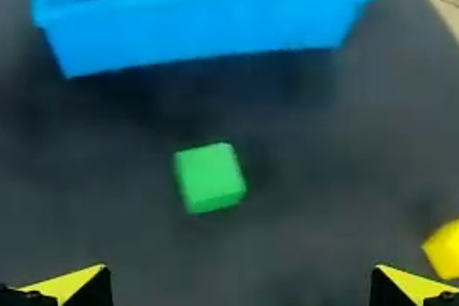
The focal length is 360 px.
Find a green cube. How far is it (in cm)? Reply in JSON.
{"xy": [208, 175], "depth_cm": 19.4}
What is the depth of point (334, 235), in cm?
21.9
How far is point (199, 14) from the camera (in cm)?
21.0
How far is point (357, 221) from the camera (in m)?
0.226
